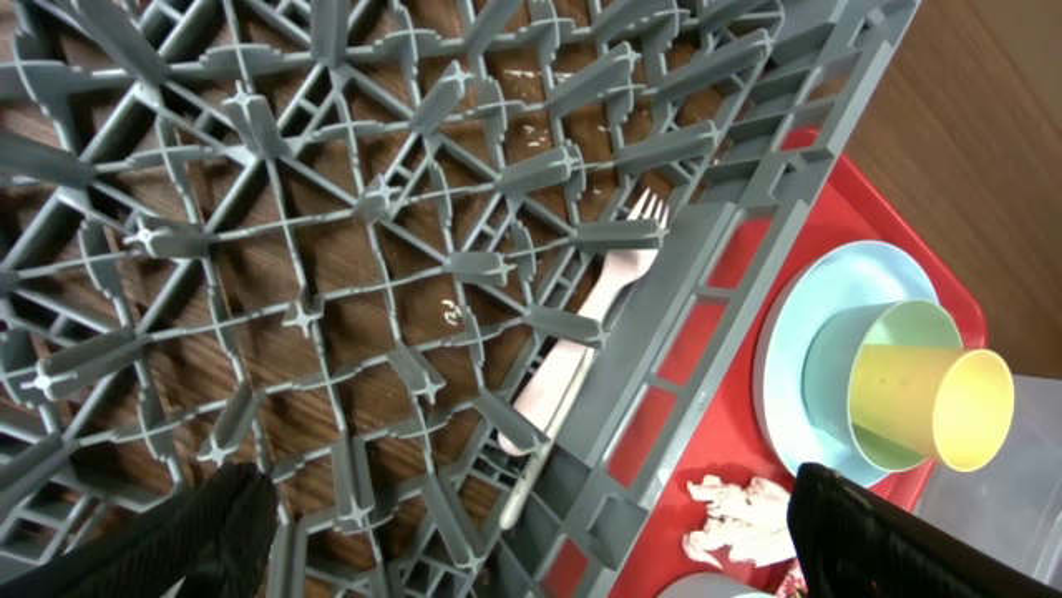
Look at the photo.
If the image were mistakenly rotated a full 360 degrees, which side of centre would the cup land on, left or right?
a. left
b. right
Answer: b.
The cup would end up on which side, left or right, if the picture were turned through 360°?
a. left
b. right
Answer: b.
